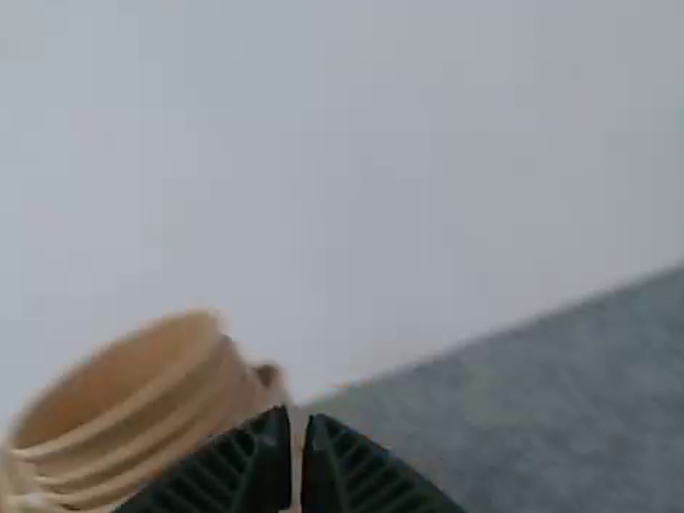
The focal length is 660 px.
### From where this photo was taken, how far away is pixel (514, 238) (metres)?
0.494

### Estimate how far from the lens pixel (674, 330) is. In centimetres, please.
36.4

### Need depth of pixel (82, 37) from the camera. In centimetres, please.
42.0

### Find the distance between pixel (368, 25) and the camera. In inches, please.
16.5

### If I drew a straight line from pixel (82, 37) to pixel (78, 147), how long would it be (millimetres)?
72

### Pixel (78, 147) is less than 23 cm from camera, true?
no

